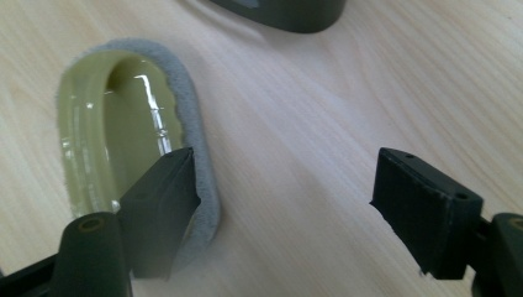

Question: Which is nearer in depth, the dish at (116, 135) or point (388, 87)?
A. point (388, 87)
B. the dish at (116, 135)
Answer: B

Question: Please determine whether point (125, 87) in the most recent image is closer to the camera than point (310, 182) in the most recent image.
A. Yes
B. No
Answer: A

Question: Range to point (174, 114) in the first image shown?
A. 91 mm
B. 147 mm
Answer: B

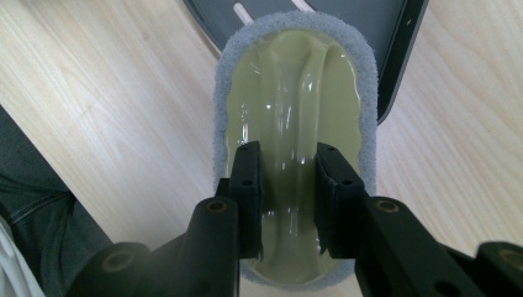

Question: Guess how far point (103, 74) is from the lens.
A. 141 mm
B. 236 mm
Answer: B

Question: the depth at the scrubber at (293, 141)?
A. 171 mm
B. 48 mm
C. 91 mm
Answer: C

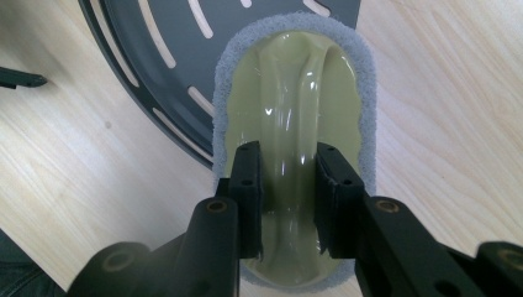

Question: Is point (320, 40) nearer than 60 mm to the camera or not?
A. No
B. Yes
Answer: A

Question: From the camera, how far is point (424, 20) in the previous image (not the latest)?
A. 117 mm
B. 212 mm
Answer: B

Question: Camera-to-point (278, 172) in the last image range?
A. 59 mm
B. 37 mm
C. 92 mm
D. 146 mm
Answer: C

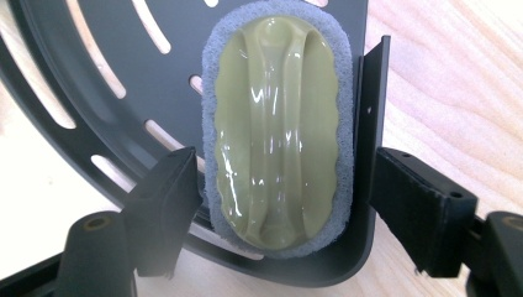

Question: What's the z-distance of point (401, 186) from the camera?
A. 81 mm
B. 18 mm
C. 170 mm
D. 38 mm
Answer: A

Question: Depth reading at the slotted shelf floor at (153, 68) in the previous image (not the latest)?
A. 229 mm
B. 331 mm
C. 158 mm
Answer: A

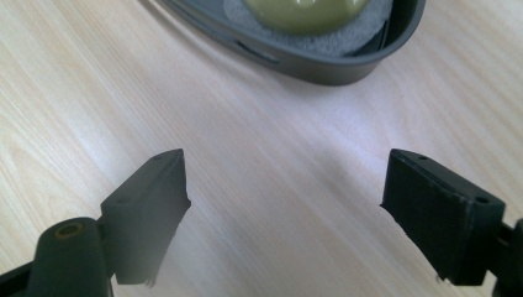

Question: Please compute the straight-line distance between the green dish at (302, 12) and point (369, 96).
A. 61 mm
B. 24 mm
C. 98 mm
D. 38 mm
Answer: A

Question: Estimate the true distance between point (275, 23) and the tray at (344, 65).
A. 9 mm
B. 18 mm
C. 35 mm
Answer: C

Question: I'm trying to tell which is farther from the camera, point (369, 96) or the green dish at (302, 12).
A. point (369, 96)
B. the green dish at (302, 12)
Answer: A

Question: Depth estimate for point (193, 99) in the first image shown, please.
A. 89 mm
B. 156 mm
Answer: B

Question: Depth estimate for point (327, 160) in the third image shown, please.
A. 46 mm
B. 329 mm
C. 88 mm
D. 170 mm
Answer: C

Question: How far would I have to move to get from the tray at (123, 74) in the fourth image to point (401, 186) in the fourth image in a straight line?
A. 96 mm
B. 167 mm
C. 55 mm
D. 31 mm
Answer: B

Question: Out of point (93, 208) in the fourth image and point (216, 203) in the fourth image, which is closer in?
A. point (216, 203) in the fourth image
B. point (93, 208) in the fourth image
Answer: A

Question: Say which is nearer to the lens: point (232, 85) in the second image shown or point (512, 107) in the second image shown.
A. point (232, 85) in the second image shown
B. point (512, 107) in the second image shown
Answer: A

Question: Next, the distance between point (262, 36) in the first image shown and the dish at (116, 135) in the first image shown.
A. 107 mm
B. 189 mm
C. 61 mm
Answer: A

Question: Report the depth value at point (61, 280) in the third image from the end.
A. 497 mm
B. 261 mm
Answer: B

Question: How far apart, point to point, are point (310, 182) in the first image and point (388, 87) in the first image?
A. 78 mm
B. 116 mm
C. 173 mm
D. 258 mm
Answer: A

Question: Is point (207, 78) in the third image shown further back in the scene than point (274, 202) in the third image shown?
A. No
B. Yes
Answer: B

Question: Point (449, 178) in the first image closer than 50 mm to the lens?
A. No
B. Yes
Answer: A

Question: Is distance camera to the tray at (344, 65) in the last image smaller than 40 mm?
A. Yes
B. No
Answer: B

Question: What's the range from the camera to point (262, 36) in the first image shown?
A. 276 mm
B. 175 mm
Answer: B

